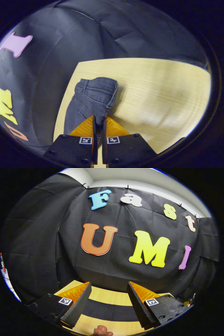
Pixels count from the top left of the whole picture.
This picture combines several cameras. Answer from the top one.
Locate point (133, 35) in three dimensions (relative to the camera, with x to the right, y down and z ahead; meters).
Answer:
(0.227, -0.504, 0.540)

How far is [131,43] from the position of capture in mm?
610

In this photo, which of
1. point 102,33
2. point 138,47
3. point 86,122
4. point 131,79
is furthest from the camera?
point 138,47

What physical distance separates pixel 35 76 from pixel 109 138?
0.450 m

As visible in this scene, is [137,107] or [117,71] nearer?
[137,107]

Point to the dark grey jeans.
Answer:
(94, 93)

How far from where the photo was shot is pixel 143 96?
128mm

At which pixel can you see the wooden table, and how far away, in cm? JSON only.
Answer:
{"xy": [158, 86], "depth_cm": 11.5}

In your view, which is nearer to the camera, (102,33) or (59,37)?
(59,37)

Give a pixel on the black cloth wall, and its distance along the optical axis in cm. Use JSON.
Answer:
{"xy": [46, 70], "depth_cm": 29.1}

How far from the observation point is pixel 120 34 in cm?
54.5

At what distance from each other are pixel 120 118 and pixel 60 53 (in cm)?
48.8

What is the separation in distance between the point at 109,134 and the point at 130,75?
0.130 meters

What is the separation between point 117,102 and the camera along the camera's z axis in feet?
0.511

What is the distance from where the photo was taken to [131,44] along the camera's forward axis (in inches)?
24.26

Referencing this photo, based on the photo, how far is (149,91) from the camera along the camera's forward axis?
0.404ft

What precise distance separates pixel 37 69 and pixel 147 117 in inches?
19.43

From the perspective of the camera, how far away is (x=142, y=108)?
0.121m

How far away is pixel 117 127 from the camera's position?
0.298 feet

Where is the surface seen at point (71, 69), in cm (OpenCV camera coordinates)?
(-26.0, -10.7, 42.6)
